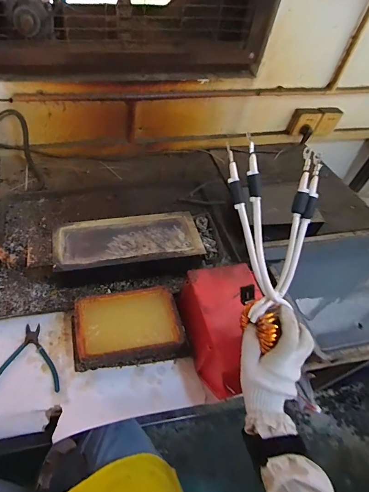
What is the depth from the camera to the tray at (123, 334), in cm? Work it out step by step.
Edge pixels: (73, 335), (181, 320)
Actual size across the view ≈ 22.1 cm
Size in pixels = sqrt((181 - 73)^2 + (335 - 320)^2) = 109 px
Focal length ≈ 310 px
Distance = focal length * actual size / size in pixels = 310 * 22.1 / 109 = 62.9 cm
